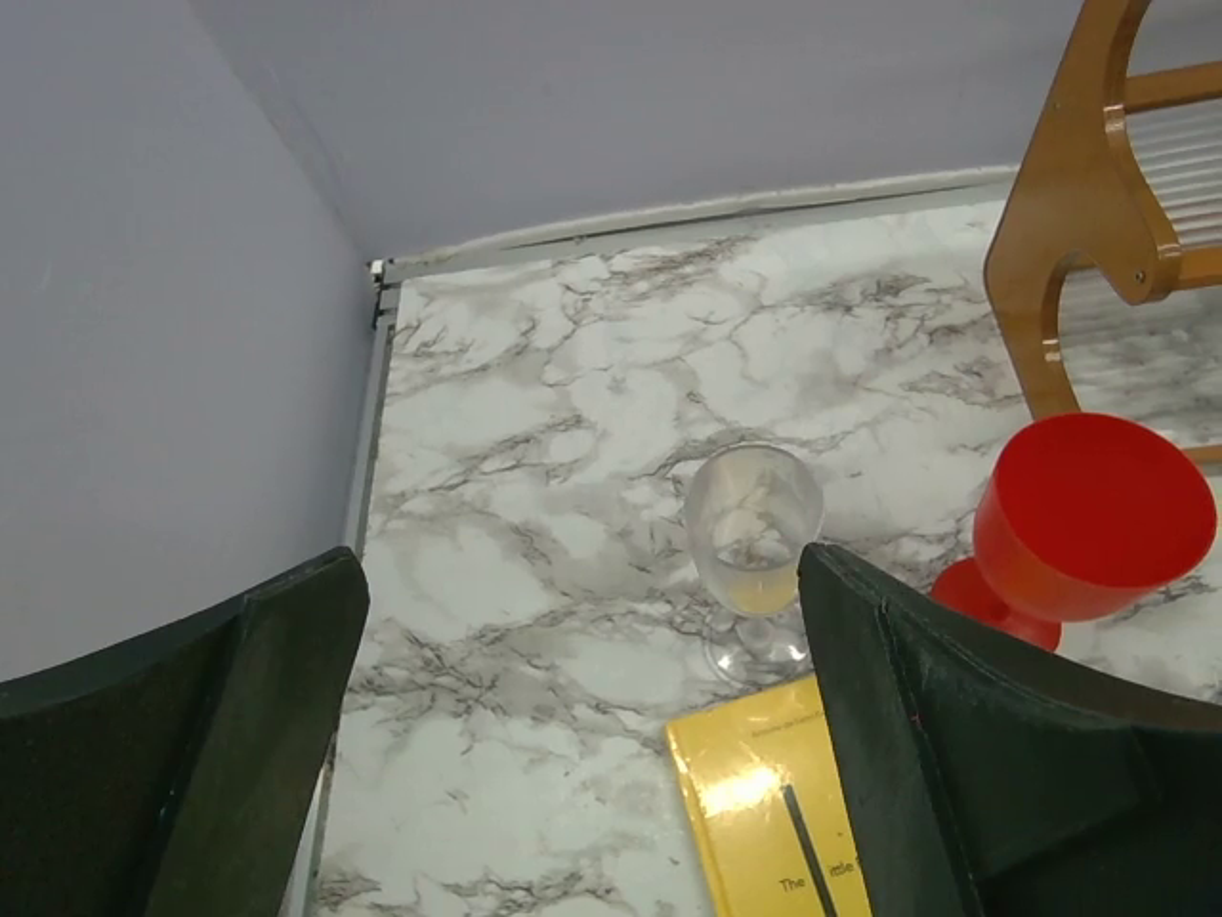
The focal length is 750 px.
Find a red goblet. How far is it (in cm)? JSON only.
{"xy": [1093, 516], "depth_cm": 31.1}
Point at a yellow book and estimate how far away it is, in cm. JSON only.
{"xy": [774, 803], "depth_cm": 41.5}
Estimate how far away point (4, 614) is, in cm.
32.4
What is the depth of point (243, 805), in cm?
9.9
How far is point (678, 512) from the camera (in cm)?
52.0
